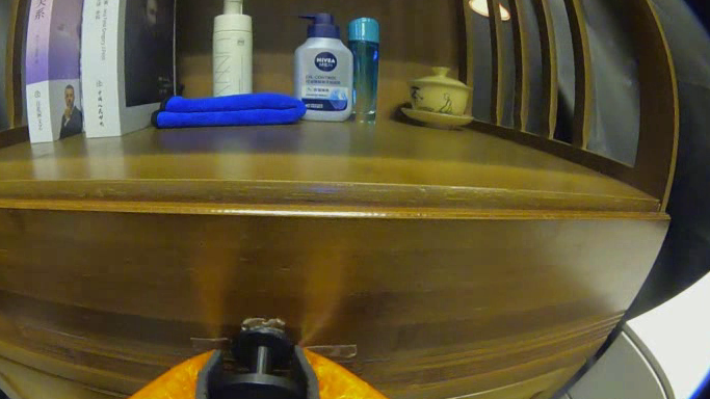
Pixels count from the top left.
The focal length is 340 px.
The spot at (402, 164) from the spot at (222, 267), distance (cm)? Digits only.

9.5

Which one is closer up, the folded blue cloth at (230, 109) or the saucer at (438, 120)?

folded blue cloth

How far back from the lens is the spot at (278, 17) (cm)? Digits only.

39.4

Going by depth from the camera, is the spot at (451, 330) the nearer one relative to the blue-capped pump bottle at (323, 69)? (yes/no)

yes

